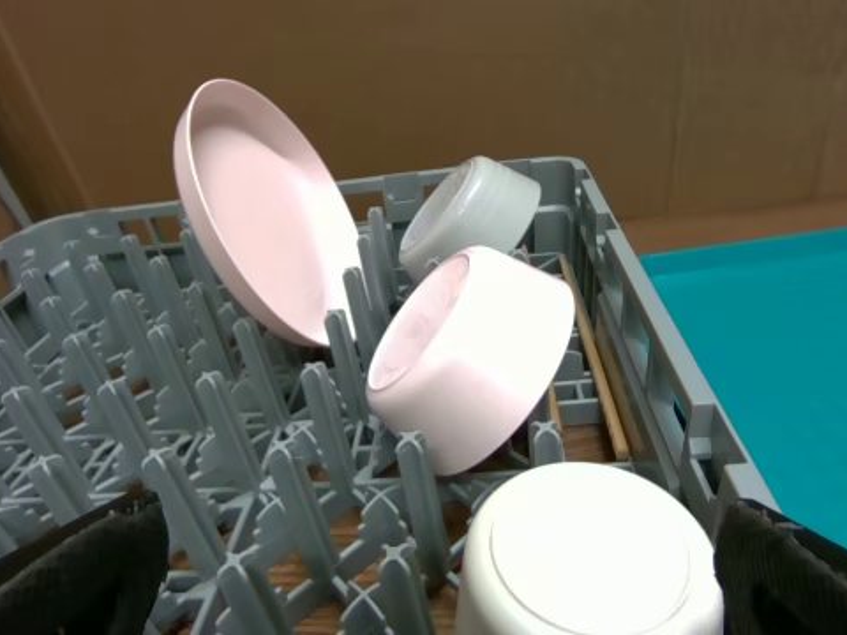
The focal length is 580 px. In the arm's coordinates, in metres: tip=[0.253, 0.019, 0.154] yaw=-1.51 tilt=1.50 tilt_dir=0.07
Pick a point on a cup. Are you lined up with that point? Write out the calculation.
Cup: at (586, 556)
Spot straight below the gripper: below the image
Error right in the image ~ 0.028 m
Error up in the image ~ 0.015 m
Image right, in the arm's axes = (cos(yaw), sin(yaw)) = (cos(-1.51), sin(-1.51)) = (0.061, -0.998)
Image up, in the arm's axes = (-sin(yaw), cos(yaw)) = (0.998, 0.061)
Move = error right * image right + error up * image up = 0.028 * (0.061, -0.998) + 0.015 * (0.998, 0.061) = (0.017, -0.027) m
Target = tip + move = (0.253, 0.019) + (0.017, -0.027) = (0.270, -0.008) m
Distance to move = sqrt(0.017**2 + (-0.027)**2) = 0.032 m
Lined up (within 0.02 m)? 0.032 >= 0.02, so no
